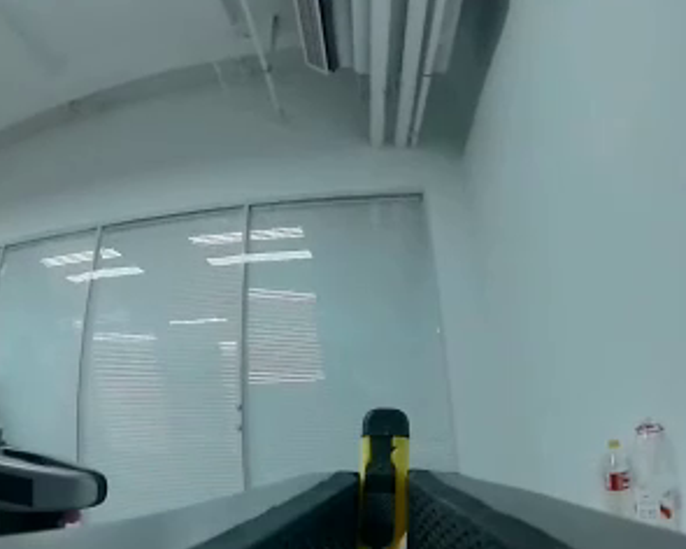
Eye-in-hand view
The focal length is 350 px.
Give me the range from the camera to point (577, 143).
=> 0.903 m
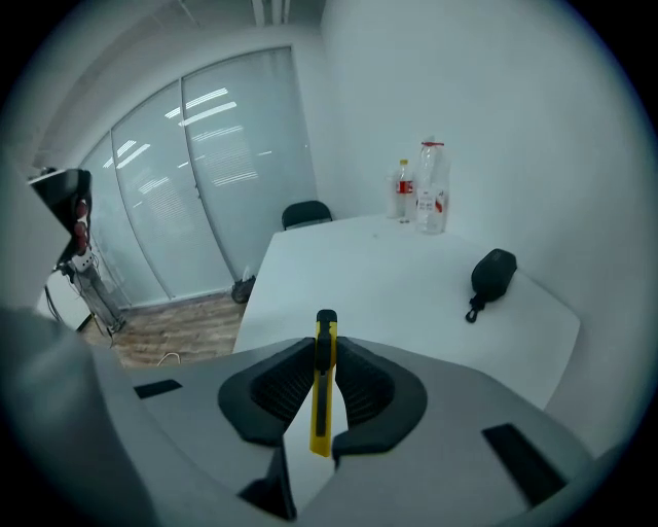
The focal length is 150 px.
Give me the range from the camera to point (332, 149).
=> 1.213 m
